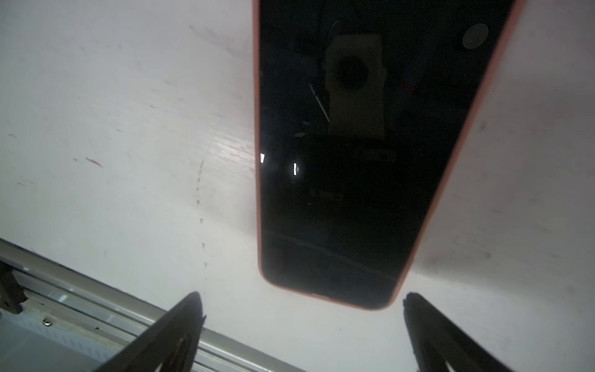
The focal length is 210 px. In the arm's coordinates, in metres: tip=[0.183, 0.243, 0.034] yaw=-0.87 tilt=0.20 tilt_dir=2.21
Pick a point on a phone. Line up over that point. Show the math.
Phone: pixel (370, 71)
Spot straight below the gripper: (309, 264)
Error right in the picture ≈ 0.019 m
Error up in the picture ≈ 0.088 m
Picture right, in the arm's axes = (cos(yaw), sin(yaw)) = (cos(-0.87), sin(-0.87)) = (0.645, -0.764)
Picture up, in the arm's axes = (-sin(yaw), cos(yaw)) = (0.764, 0.645)
Move = error right × picture right + error up × picture up = 0.019 × (0.645, -0.764) + 0.088 × (0.764, 0.645) = (0.079, 0.042) m
Goal = tip + move = (0.183, 0.243) + (0.079, 0.042) = (0.262, 0.285) m
Distance to move = √(0.079² + 0.042²) = 0.089 m
Lined up already (within 0.02 m)? 0.089 ≥ 0.02, so no
